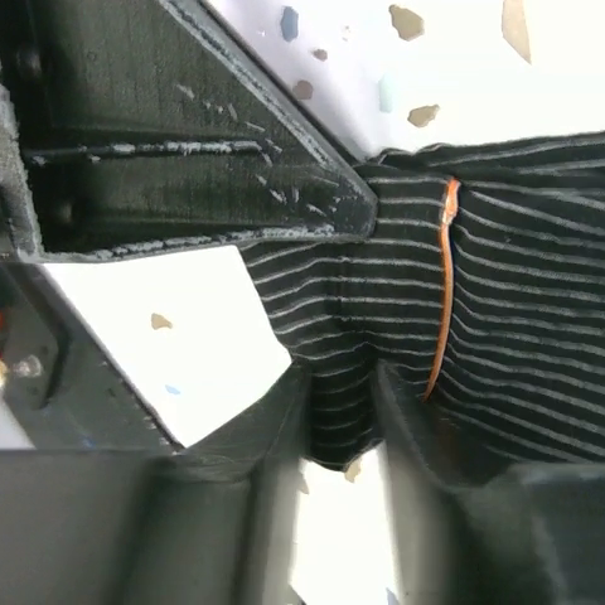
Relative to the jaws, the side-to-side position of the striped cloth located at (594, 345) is 6.0 cm to the right.
